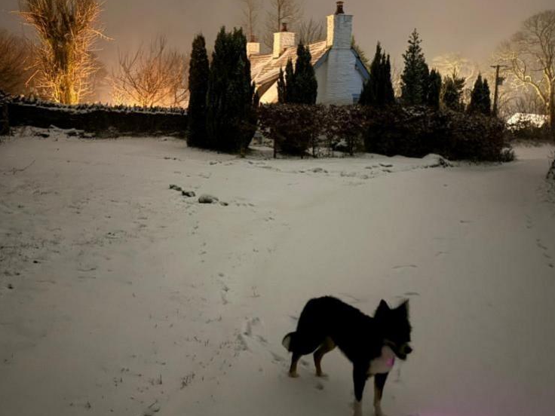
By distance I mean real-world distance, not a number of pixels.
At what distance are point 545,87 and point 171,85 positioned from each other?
1294 inches

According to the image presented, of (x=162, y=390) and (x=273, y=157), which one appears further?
(x=273, y=157)

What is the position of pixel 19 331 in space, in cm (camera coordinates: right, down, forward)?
(-255, 122, 398)

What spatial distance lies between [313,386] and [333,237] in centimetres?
405

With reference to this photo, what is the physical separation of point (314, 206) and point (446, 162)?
7241 millimetres

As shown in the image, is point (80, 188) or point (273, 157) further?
point (273, 157)

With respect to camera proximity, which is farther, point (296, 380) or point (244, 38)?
point (244, 38)

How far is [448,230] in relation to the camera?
7.28 m

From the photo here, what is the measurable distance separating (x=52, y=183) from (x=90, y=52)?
823 inches

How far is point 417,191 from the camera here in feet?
31.7

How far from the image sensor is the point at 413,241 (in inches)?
275

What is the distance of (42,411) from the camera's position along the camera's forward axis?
3.08 metres

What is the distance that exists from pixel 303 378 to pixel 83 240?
433 centimetres

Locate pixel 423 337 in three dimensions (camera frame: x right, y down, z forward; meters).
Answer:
(1.59, 1.41, 4.51)

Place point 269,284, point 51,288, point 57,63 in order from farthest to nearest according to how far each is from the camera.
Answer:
point 57,63, point 269,284, point 51,288

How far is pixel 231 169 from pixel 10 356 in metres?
9.46

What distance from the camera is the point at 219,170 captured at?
12.5m

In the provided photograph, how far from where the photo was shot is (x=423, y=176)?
11120 millimetres

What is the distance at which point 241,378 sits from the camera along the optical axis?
3724 mm

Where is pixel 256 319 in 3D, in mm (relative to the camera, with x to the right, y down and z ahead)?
(-248, 1325, 4840)

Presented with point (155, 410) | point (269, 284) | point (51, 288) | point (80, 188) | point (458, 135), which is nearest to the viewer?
point (155, 410)

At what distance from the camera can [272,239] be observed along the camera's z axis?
24.4 ft

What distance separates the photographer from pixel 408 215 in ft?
26.8
